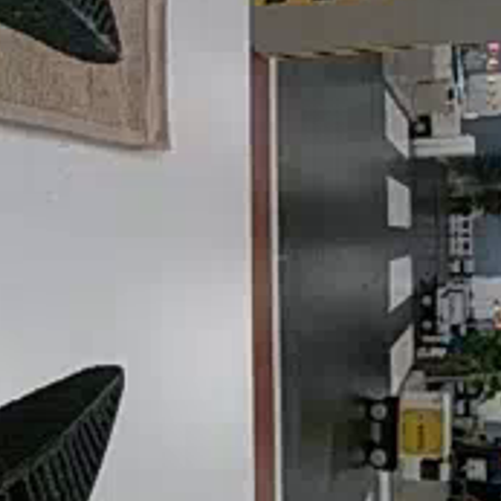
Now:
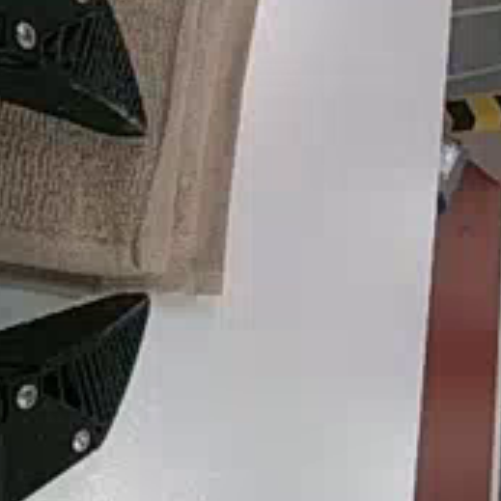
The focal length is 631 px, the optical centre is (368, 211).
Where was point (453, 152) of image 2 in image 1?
hidden
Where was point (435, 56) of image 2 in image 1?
[243, 1]
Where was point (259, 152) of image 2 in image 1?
[170, 77]
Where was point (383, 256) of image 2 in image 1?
[227, 129]
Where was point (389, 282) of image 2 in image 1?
[231, 144]
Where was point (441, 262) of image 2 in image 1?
hidden
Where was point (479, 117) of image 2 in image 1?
out of view
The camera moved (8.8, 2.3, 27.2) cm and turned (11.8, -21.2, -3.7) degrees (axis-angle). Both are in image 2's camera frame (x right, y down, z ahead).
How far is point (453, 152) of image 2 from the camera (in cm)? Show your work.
Match in image 1: hidden, so can't triangulate
Depth by eye ~ 206.0 cm
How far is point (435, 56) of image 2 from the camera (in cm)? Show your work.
Match in image 1: (243, 1)
Lens distortion: small
Without the rotation = (243, 1) rotated by (-11.8, 21.2, 3.7) degrees = (489, 139)
Disparity in y = 139 - 56 = 83 px
Pixels from centre = 139 - 211 = -72 px
Depth = (focal length * move down - pixels from centre * move ahead) / disparity = (631 * 2.3 - (-72) * 27.2) / 83 = (1451.3 - (-1958.4)) / 83 = 3409.7 / 83 = 41.1 cm
